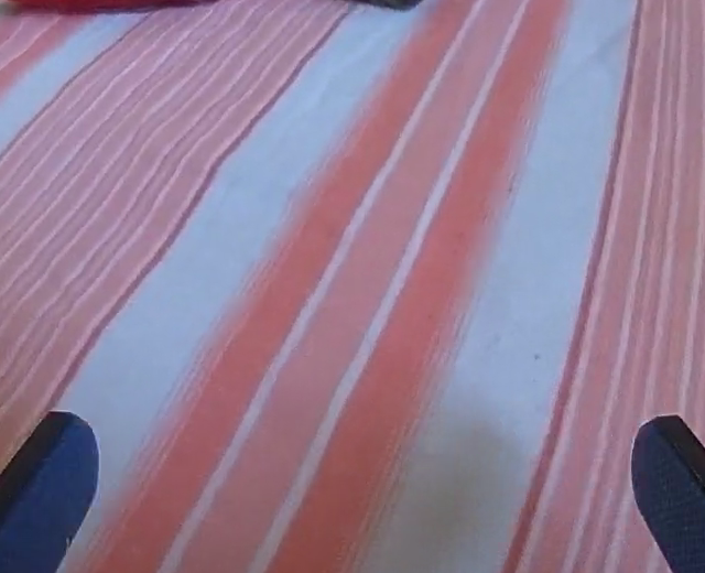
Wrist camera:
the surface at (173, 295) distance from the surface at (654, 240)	12.7 centimeters
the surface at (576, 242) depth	17.2 centimeters
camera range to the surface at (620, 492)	13.1 centimeters
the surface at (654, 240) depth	16.9 centimeters
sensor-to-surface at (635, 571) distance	12.0 centimeters
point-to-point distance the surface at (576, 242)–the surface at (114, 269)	12.4 centimeters
